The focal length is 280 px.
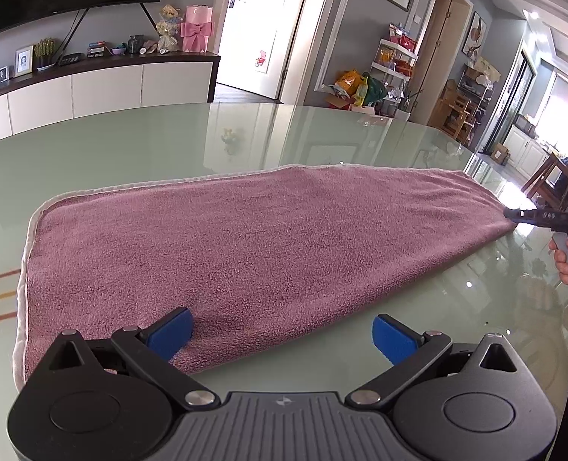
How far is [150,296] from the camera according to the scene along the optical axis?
0.505 feet

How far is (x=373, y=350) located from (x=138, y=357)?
0.486 feet

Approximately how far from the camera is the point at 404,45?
1892 mm

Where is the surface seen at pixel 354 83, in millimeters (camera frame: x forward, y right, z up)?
(1973, 559, 1169)

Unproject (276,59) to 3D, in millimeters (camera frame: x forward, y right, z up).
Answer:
(2037, -57, 1428)

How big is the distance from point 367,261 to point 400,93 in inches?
100.78

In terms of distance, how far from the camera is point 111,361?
2.89 inches

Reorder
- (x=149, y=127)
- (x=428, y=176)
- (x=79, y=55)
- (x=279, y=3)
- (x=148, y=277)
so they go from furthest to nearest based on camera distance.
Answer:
(x=279, y=3), (x=79, y=55), (x=428, y=176), (x=149, y=127), (x=148, y=277)

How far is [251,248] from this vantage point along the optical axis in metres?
0.20

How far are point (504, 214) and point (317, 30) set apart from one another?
1.95 metres

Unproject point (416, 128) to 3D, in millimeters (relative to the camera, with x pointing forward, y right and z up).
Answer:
(740, 395, 311)

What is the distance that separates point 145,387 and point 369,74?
8.626ft

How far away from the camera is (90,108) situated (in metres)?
1.06

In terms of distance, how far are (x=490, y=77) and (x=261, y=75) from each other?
2843mm

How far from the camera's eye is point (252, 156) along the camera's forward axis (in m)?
0.33

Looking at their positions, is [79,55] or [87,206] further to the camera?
[79,55]

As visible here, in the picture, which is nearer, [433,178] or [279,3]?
[433,178]

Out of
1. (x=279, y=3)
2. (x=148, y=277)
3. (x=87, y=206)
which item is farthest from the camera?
(x=279, y=3)

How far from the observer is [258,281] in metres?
0.18

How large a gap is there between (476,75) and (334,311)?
3.72 m

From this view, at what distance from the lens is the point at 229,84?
2382 mm

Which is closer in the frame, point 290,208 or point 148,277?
point 148,277

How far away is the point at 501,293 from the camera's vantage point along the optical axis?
252mm
